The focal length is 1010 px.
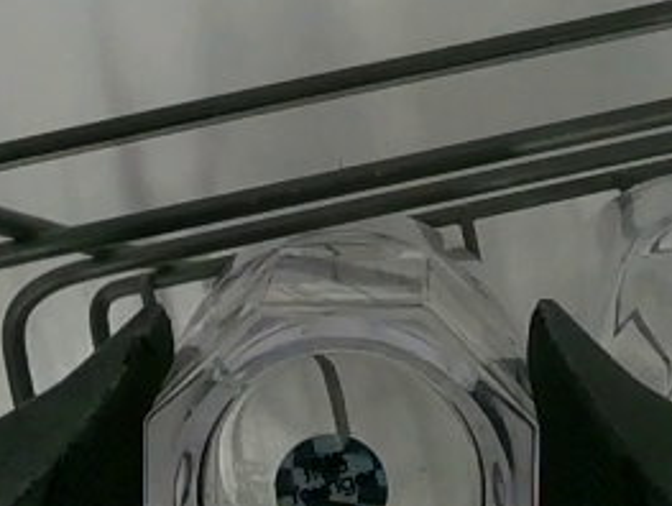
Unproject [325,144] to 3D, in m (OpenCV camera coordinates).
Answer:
(-0.002, -0.022, 0.205)

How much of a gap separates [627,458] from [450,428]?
0.032 meters

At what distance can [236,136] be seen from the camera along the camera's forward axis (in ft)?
0.672

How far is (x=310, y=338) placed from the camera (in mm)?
119

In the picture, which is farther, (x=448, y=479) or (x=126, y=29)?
(x=126, y=29)

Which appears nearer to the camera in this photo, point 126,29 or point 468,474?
point 468,474

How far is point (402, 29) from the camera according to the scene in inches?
8.00

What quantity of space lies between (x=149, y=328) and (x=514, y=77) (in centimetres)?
10.2

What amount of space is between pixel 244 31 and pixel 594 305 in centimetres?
8.8

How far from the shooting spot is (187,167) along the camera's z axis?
20.6cm

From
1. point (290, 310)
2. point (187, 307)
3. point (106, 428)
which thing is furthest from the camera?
point (187, 307)

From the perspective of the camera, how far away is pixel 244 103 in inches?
3.79

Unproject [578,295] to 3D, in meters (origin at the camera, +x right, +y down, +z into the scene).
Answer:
(0.048, 0.008, 0.197)

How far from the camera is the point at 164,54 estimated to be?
20.5 centimetres

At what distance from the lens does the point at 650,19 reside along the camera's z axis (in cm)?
9.5

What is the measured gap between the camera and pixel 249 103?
9.6cm

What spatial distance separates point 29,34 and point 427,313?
11.9 cm
